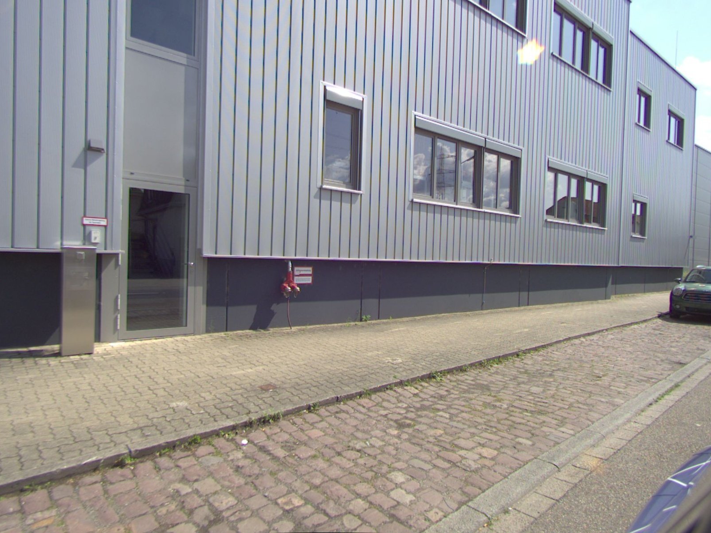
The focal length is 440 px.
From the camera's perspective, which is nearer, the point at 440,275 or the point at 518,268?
the point at 440,275

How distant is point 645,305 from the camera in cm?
1562

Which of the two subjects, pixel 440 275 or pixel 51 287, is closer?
pixel 51 287

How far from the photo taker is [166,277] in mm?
8680

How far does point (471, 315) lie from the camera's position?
35.8ft

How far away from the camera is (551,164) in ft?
44.7

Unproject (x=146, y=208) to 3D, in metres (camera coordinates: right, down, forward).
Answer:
(-4.80, -1.27, 9.85)

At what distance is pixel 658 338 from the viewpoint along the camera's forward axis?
31.5 ft

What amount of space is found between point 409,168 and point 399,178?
1.24 feet

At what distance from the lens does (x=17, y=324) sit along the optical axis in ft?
17.1

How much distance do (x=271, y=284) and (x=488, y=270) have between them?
6680 mm

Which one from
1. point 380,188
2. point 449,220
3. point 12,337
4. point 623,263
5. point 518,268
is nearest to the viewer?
point 12,337

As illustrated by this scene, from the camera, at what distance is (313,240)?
804 centimetres

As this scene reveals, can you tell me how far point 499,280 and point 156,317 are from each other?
8817 mm

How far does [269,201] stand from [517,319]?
6.51m

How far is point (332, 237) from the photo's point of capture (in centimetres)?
829

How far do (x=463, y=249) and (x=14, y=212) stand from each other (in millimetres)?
8990

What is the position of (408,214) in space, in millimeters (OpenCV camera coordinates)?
(1144, -1094, 9666)

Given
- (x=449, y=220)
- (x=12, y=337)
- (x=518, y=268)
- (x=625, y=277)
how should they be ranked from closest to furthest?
(x=12, y=337) < (x=449, y=220) < (x=518, y=268) < (x=625, y=277)

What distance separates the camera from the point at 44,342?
5433 millimetres

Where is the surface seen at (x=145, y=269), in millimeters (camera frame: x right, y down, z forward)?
(-4398, 62, 8978)

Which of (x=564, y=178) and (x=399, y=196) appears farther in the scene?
(x=564, y=178)

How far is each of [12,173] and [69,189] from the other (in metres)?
0.60
